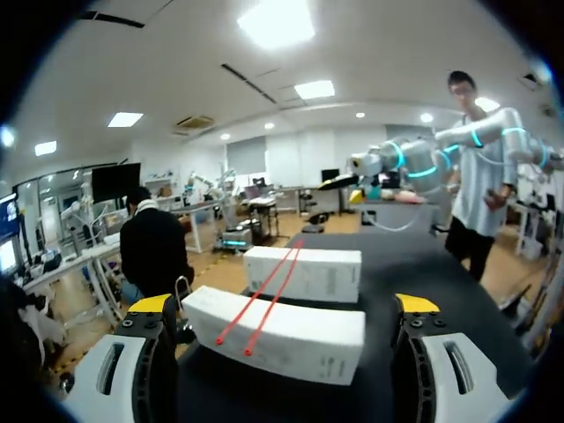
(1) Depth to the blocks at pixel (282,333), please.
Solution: 7.6in
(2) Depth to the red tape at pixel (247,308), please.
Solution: 9.6in
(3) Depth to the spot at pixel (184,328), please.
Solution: 45.2in
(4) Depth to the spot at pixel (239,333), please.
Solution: 8.5in
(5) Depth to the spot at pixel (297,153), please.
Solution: 205.3in
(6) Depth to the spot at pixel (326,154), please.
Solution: 195.2in
